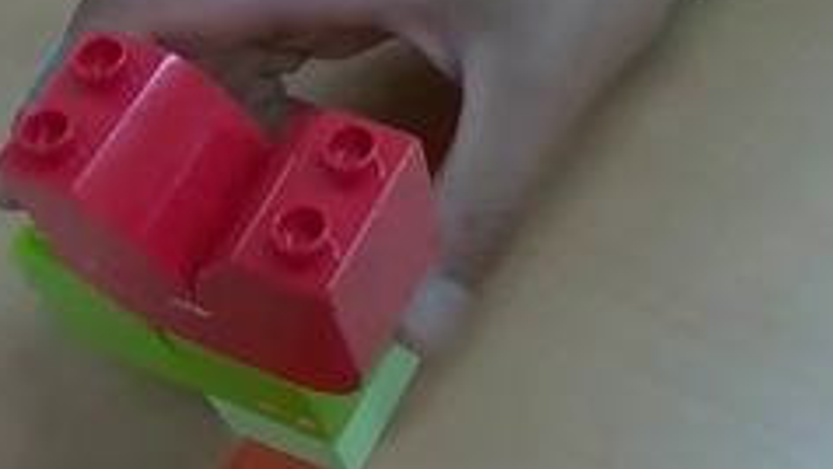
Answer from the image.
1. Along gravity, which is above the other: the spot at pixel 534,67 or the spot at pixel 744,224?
The spot at pixel 534,67
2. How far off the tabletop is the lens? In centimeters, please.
28.0 centimeters
